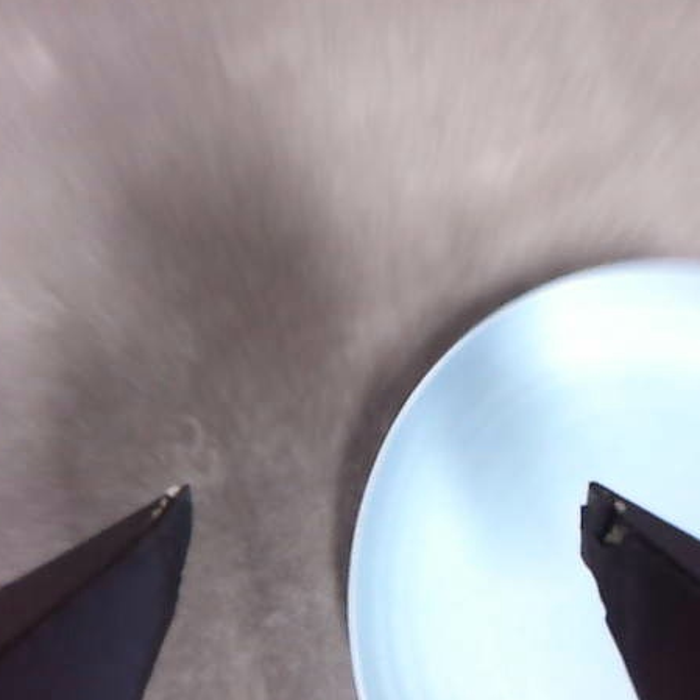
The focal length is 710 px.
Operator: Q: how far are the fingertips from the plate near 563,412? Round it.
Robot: 12 cm
